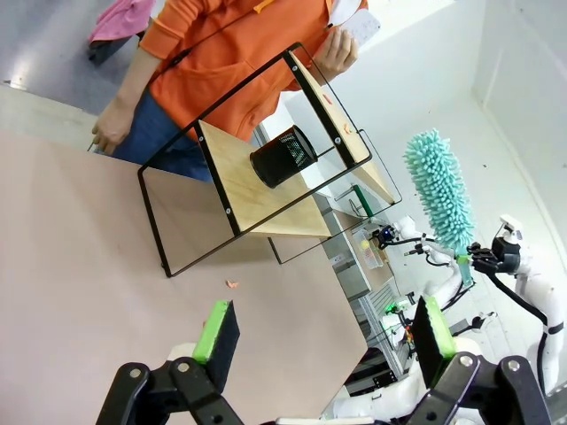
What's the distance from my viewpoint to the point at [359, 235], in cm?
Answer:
191.3 cm
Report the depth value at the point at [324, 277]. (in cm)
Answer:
119.0 cm
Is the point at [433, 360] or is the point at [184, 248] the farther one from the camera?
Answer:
the point at [184, 248]
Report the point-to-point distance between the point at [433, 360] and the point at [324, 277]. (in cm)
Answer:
110.3 cm
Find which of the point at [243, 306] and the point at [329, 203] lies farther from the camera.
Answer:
the point at [329, 203]
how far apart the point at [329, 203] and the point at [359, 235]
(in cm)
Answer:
38.2 cm
